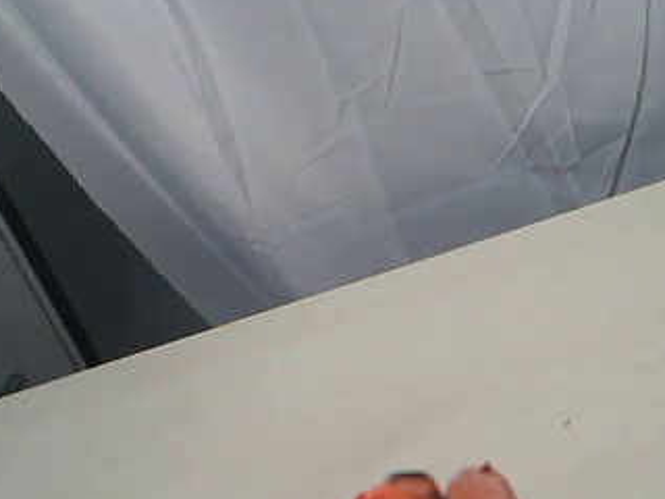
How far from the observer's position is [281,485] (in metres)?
0.546

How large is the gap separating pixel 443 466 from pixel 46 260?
73.9 cm

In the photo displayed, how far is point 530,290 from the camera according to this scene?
0.635 meters

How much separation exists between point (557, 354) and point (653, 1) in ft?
1.043

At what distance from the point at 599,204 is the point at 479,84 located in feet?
0.443

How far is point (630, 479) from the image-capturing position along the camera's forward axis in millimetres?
456

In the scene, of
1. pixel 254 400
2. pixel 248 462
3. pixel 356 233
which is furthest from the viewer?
pixel 356 233

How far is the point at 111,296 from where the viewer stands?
45.92 inches

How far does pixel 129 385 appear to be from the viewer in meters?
0.705

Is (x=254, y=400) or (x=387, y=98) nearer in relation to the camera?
(x=254, y=400)

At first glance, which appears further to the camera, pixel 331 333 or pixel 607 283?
pixel 331 333

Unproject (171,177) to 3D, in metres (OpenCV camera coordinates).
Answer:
(-0.124, -0.055, 0.811)

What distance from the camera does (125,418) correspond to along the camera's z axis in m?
0.667

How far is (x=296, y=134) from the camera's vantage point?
778 millimetres

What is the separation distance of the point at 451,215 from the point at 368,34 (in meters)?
0.157

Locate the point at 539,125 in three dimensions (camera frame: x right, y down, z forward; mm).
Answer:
(160, -96, 781)

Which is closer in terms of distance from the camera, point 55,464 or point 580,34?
point 55,464

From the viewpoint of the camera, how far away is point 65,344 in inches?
46.70

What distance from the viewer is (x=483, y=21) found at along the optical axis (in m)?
0.748

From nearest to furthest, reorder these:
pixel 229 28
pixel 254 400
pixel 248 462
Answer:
pixel 248 462, pixel 254 400, pixel 229 28

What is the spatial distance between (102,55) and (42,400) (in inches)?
9.74

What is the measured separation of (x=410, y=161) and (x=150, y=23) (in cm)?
21.2

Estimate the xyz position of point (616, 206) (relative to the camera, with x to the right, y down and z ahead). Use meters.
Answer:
(0.197, -0.030, 0.698)
